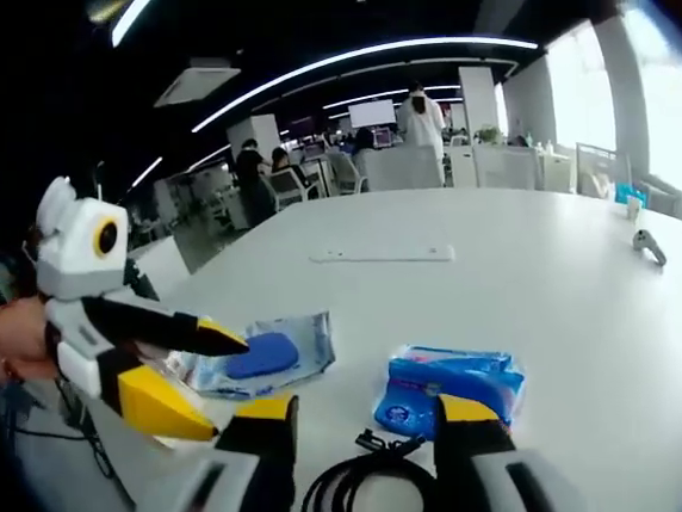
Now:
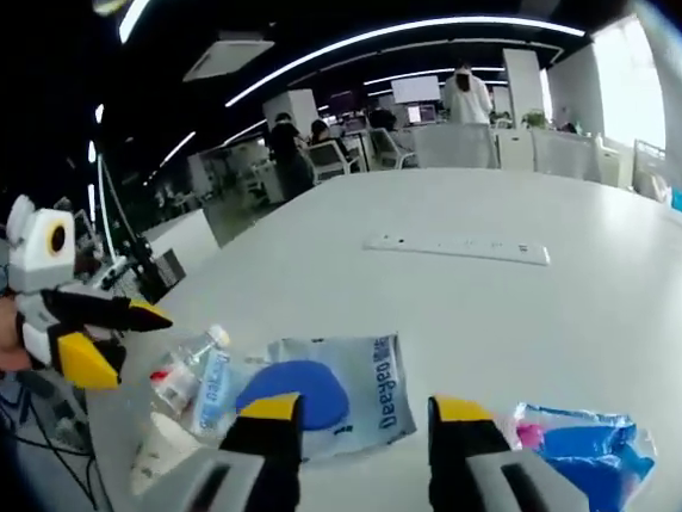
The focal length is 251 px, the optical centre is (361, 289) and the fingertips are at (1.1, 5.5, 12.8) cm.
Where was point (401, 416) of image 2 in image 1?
[327, 353]
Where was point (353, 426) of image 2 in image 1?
[300, 366]
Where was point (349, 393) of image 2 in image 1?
[299, 347]
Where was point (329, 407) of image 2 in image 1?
[286, 356]
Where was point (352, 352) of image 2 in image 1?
[301, 324]
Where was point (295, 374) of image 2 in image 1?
[264, 341]
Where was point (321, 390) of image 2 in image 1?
[280, 349]
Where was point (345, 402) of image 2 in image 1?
[295, 354]
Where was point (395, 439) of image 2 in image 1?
[325, 368]
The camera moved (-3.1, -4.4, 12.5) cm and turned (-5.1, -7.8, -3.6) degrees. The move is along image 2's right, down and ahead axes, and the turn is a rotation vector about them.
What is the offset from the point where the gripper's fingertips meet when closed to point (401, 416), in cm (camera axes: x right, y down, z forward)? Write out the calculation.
Match in image 1: (327, 353)
Lens distortion: too large to triangulate
Estimated depth ≈ 16.0 cm
Right of the camera ≈ 2.9 cm
Down from the camera ≈ 9.1 cm
Offset = (right, down, depth) - fingertips = (2.9, 9.1, 16.0) - (1.1, 5.5, 12.8) = (1.8, 3.6, 3.2) cm
Is that point where the fingertips would close? no
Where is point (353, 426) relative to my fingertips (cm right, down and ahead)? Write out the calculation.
Match in image 1: (300, 366)
Lens distortion: too large to triangulate
Estimated depth ≈ 17.4 cm
Right of the camera ≈ -0.6 cm
Down from the camera ≈ 10.7 cm
Offset = (right, down, depth) - fingertips = (-0.6, 10.7, 17.4) - (1.1, 5.5, 12.8) = (-1.7, 5.2, 4.6) cm
Is that point where the fingertips would close? no
